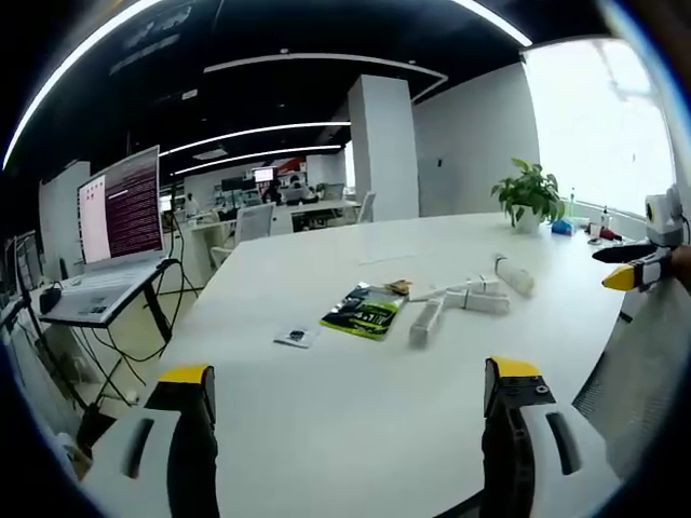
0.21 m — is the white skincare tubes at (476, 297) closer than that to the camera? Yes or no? No.
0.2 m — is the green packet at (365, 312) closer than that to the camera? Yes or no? No.
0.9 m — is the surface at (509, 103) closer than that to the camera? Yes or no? No.
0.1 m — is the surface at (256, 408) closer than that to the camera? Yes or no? No.
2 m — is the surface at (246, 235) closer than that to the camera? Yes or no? Yes.
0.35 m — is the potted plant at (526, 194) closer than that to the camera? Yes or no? No.
